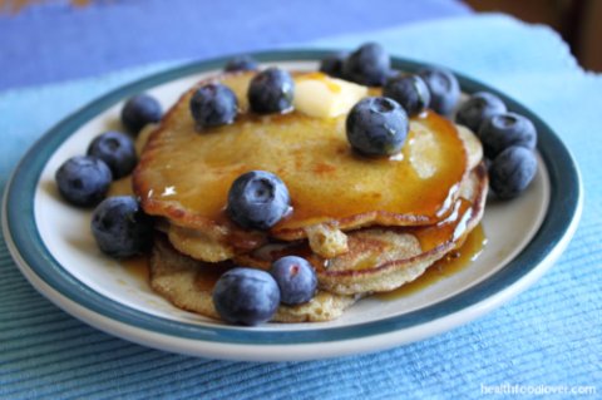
Estimate how far the blueberry at x=246, y=296 lies from the pancake at x=306, y=171 in the physical scene.
Answer: 2.0 in.
Does the blueberry at x=246, y=296 fit in 1.2 in of space side to side? Reply YES or NO.
Answer: YES.
Before I go further, how long is the pancake at x=306, y=171?
Answer: 3.7 in.
If I'm looking through this camera, how far away is the pancake at x=306, y=171?
Answer: 11.8 in.
Tell which is farther away: the blueberry at x=246, y=296 or the butter pat at x=325, y=95.
Answer: The butter pat.
